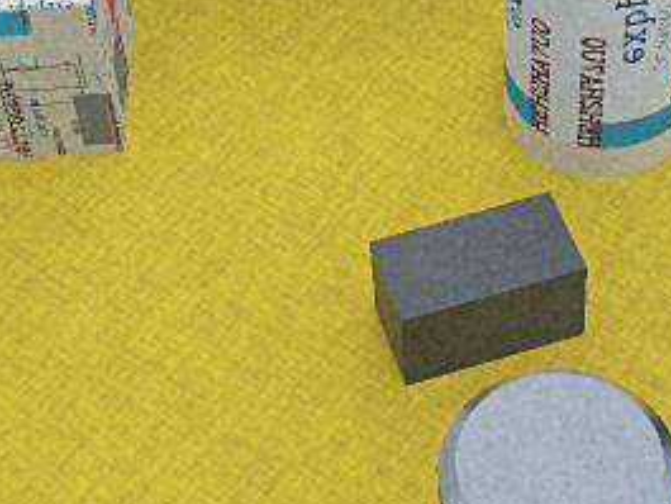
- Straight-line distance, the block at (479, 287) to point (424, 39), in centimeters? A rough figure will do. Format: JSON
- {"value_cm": 14}
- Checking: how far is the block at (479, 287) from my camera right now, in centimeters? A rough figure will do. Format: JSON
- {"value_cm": 57}
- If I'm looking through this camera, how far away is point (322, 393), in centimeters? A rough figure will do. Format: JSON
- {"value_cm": 59}
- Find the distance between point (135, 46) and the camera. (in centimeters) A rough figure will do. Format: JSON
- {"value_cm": 69}
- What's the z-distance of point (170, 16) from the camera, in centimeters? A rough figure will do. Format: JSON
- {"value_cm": 70}
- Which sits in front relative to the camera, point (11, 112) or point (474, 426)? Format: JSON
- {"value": "point (474, 426)"}
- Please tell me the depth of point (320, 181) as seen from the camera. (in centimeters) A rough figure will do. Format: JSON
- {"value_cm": 64}
